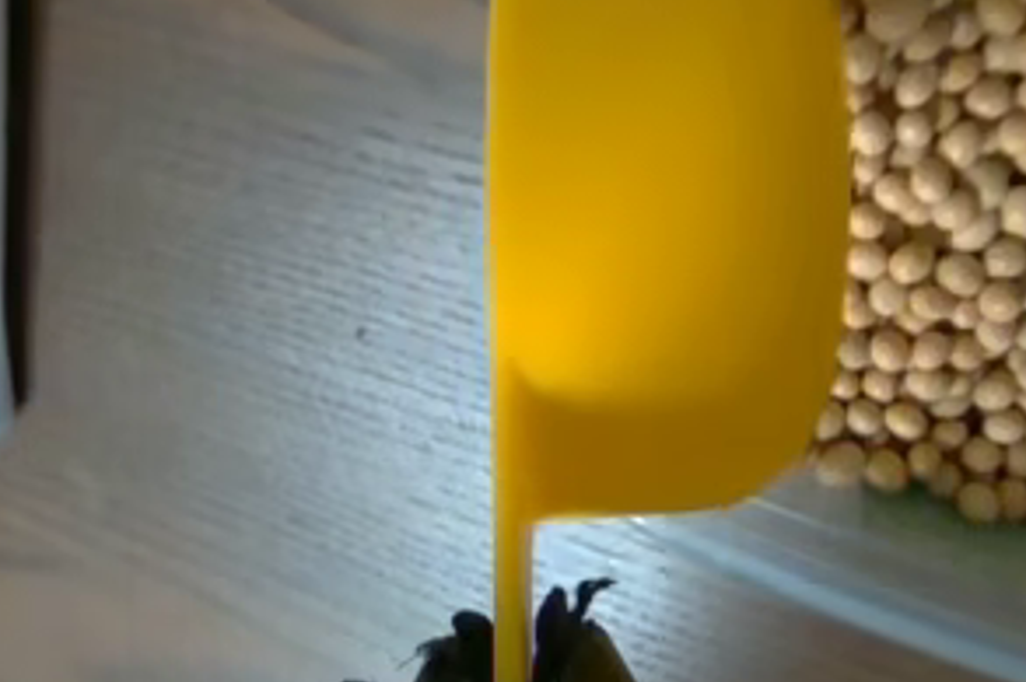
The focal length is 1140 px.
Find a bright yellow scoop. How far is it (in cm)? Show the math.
Position in the image: (663, 19)
Edges: (491, 286), (842, 286)
Size in the image = 842 - 491 = 351 px
True size ~ 3.1 cm
Distance = focal length * true size / size in the image = 1140 * 3.1 / 351 = 10.1 cm
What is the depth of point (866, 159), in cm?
17.1
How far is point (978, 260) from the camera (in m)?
0.172
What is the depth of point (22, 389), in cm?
32.6
